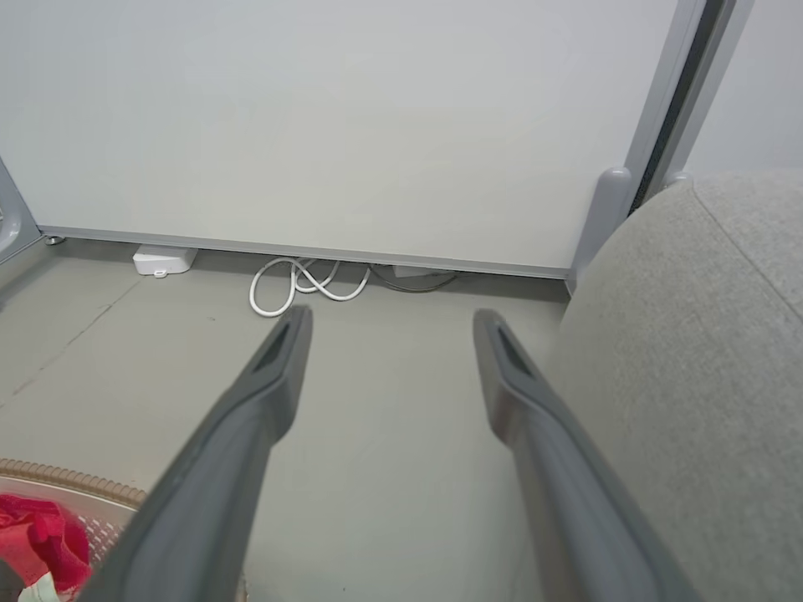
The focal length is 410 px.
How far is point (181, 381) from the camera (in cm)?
54.7
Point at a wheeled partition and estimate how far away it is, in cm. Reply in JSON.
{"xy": [282, 125], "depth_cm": 54.5}
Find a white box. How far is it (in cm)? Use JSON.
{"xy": [163, 261], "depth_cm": 72.5}
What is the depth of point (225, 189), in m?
0.62
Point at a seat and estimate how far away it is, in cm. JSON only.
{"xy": [743, 376], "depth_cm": 15.6}
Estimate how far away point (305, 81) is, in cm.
50.7
